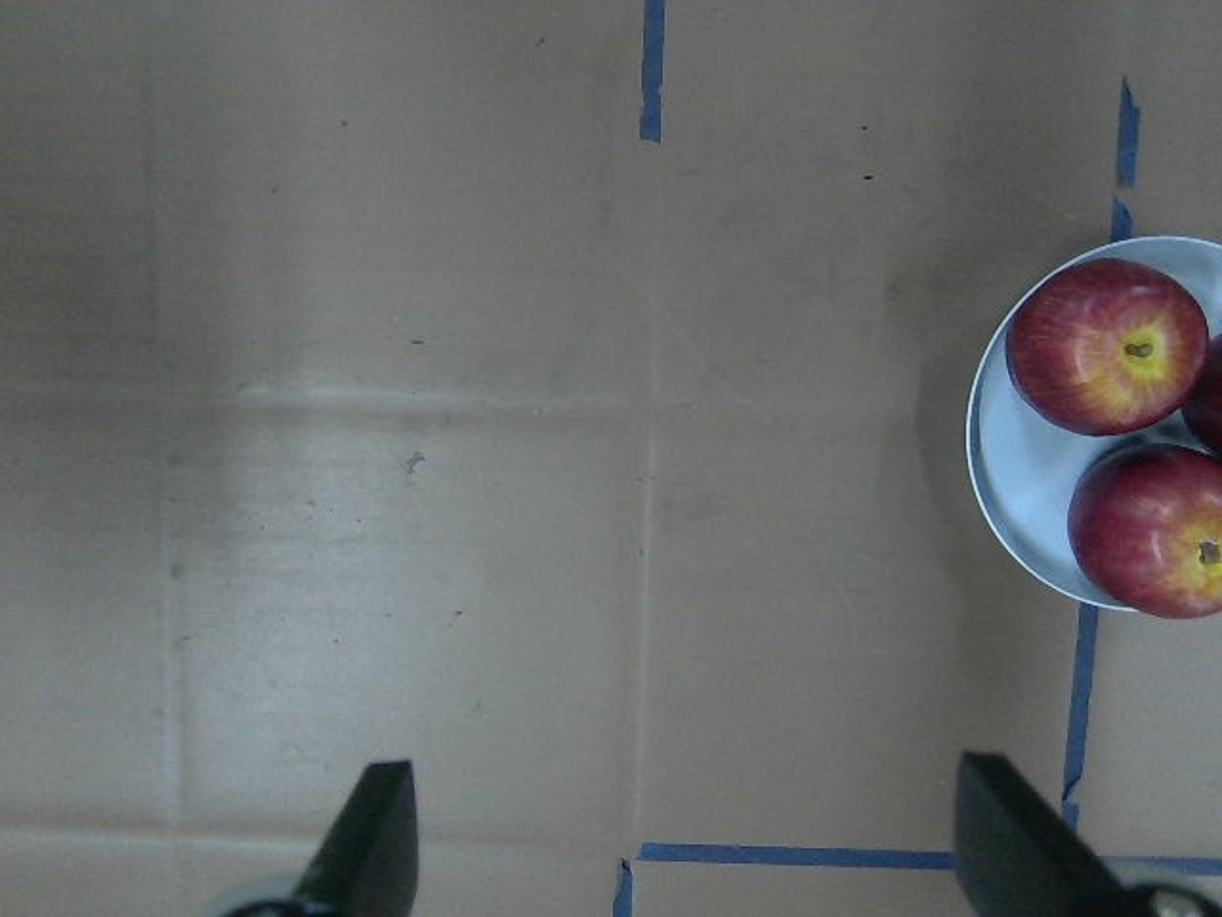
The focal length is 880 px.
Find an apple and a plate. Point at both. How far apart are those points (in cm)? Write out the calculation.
Apple: pixel (1104, 344), depth ≈ 37.7 cm
Plate: pixel (1028, 463), depth ≈ 44.6 cm
Difference in the image plane ≈ 5.2 cm
Depth difference = 44.6 - 37.7 = 6.9 cm
Straight-line distance = √(difference in the image plane² + depth difference²) = √(5.2² + 6.9²) = 8.6 cm
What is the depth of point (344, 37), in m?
0.433
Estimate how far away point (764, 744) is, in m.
0.469
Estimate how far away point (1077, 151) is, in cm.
43.7
